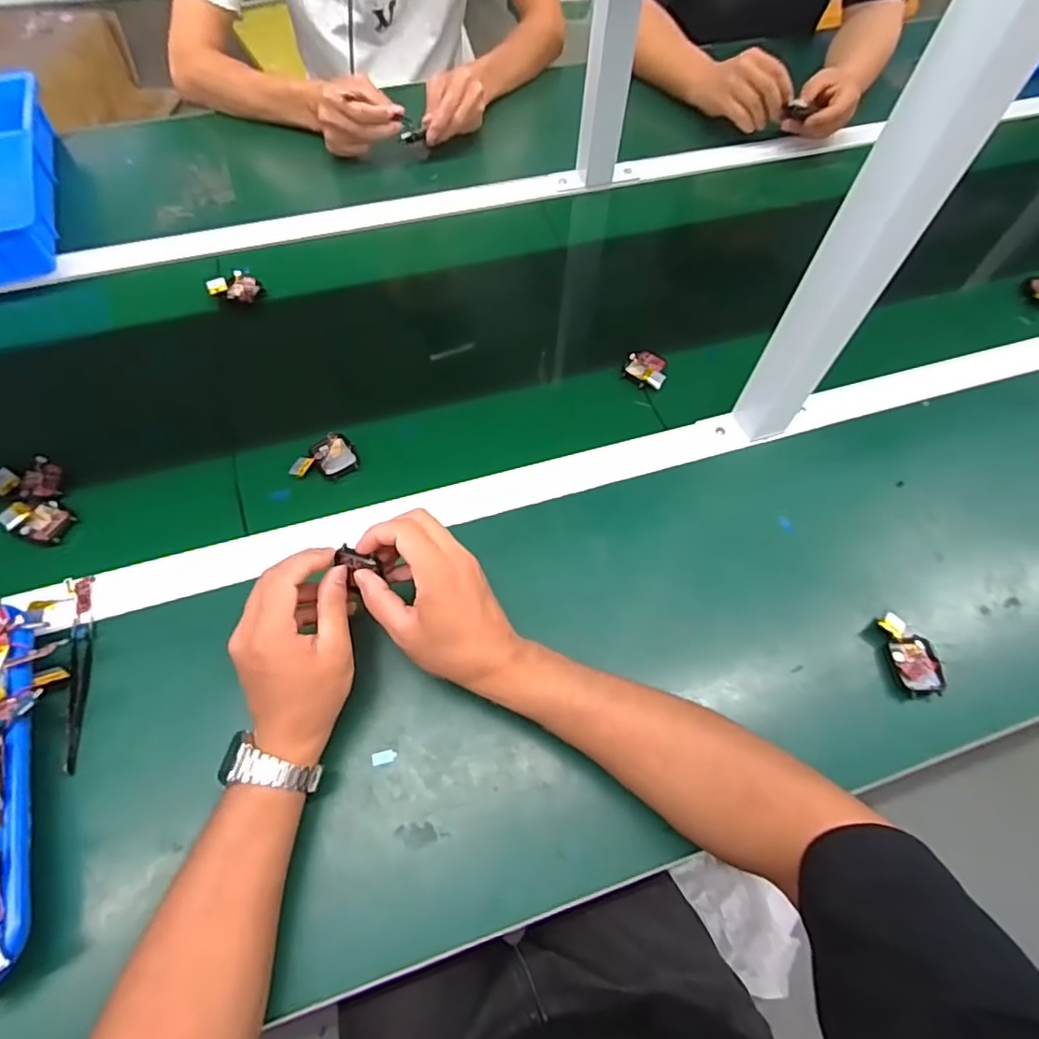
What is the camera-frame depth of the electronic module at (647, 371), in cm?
60.9
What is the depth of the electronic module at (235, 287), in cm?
64.9
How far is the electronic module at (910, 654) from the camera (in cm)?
46.6
